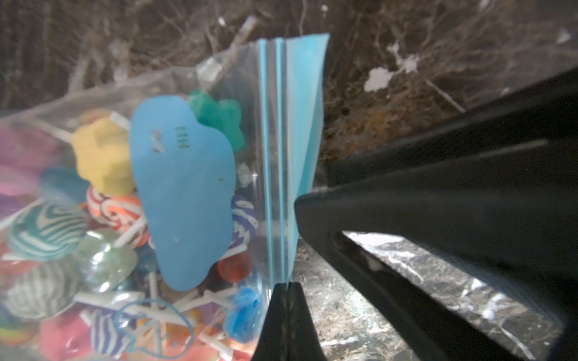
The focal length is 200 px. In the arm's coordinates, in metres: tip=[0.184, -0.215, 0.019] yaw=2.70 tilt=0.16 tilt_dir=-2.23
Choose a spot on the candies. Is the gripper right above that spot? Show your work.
Candies: pixel (103, 152)
Where the gripper would land: (285, 276)
Gap right in the picture ≈ -0.058 m
Gap up in the picture ≈ 0.066 m
Picture right, in the arm's axes = (cos(yaw), sin(yaw)) = (cos(2.70), sin(2.70)) = (-0.904, 0.427)
Picture up, in the arm's axes = (-sin(yaw), cos(yaw)) = (-0.427, -0.904)
Move = gap right × picture right + gap up × picture up = -0.058 × (-0.904, 0.427) + 0.066 × (-0.427, -0.904) = (0.024, -0.084) m
New position = tip + move = (0.184, -0.215) + (0.024, -0.084) = (0.208, -0.299) m
Distance to move = √(0.024² + (-0.084)²) = 0.087 m
Lined up (within 0.02 m)? 0.087 ≥ 0.02, so no
